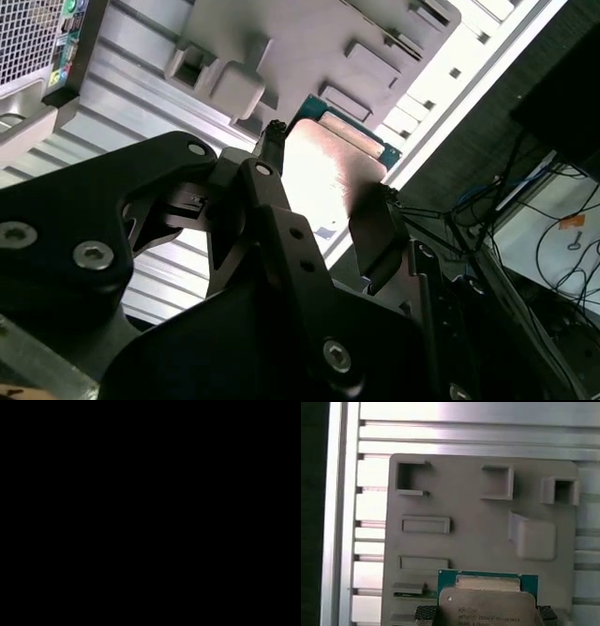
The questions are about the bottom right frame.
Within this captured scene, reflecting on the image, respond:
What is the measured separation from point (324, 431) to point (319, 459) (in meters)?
0.103

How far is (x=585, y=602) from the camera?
1.348 feet

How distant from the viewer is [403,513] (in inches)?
16.14

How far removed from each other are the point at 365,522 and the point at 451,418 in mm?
161

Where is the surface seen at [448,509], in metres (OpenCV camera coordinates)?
(-0.002, -0.006, 0.407)

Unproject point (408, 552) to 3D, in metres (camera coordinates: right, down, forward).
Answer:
(-0.048, 0.043, 0.412)

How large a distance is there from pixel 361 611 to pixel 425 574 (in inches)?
3.54

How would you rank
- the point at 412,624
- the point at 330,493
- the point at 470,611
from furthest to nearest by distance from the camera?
the point at 330,493 > the point at 412,624 > the point at 470,611

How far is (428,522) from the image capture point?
15.78 inches

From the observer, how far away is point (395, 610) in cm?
41.6

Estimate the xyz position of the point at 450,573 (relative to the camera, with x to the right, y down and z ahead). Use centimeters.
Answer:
(0.0, 2.9, 17.4)

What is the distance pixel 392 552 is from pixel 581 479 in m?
0.234

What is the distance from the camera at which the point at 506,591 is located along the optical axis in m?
0.156

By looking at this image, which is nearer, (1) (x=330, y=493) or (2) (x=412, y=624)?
(2) (x=412, y=624)

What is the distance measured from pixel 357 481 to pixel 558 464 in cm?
23.8

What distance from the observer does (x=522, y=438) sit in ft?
1.324

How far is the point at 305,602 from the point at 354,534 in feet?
3.284

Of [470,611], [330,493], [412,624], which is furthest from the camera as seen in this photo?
[330,493]

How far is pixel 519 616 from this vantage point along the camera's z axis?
155 mm

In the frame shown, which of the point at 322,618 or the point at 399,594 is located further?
the point at 322,618

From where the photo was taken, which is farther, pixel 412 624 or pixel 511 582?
pixel 412 624

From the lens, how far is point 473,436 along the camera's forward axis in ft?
1.337

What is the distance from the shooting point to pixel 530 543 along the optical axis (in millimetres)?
265
